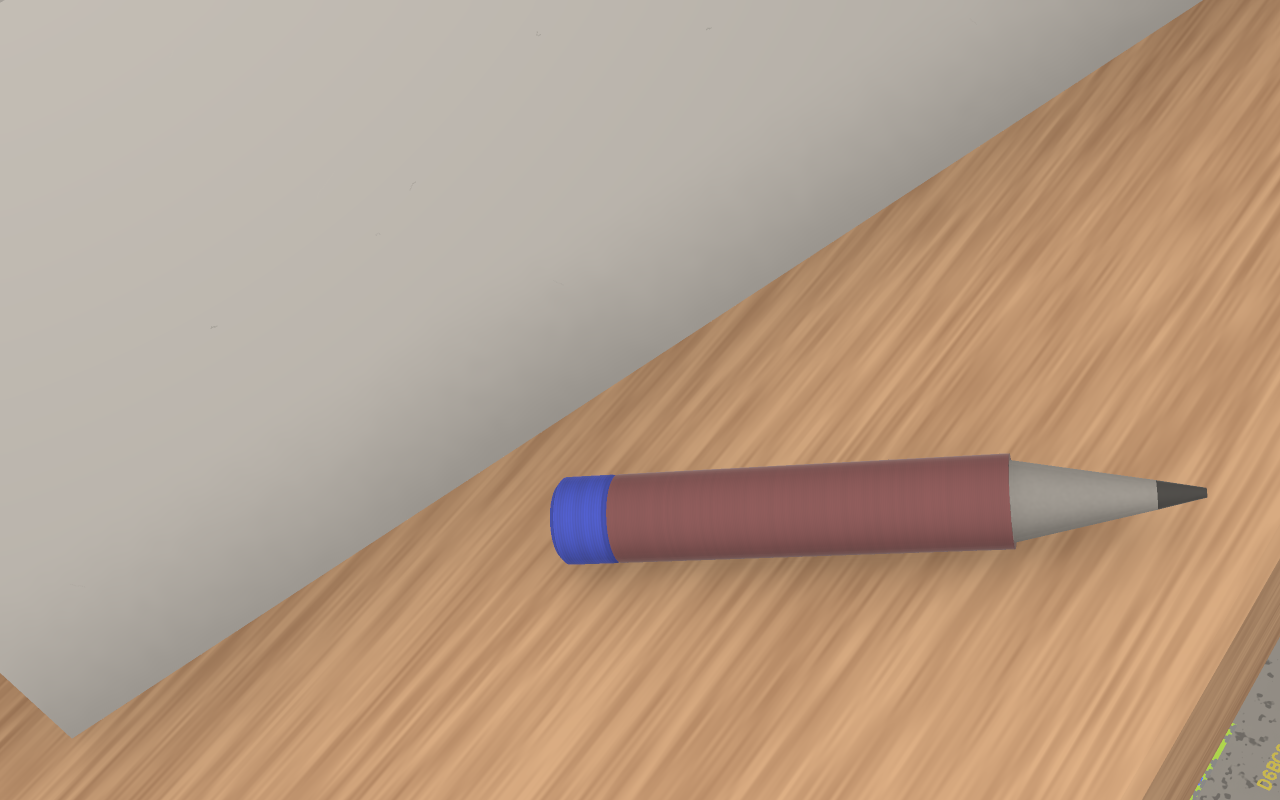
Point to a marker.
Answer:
(840, 508)

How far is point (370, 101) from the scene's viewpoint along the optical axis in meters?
0.22

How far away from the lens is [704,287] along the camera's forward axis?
0.926 ft

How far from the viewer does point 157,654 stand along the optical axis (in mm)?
260

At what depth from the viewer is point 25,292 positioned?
8.30 inches

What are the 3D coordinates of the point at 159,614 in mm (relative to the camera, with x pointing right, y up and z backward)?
(-85, -38, -255)

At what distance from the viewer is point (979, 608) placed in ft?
0.75

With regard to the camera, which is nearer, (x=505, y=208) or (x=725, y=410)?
(x=505, y=208)

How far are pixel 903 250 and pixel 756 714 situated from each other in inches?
4.16

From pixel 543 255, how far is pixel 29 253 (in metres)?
0.09

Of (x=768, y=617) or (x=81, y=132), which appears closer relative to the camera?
(x=81, y=132)

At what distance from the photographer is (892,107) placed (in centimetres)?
28.3

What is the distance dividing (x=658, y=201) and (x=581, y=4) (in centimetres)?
4.3

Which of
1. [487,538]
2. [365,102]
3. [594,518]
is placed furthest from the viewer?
[487,538]

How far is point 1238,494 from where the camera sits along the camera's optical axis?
0.750 feet

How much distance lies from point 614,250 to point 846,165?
5.3 cm

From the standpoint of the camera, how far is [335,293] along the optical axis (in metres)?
0.24

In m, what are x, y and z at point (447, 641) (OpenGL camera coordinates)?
(-0.034, -0.042, -0.252)
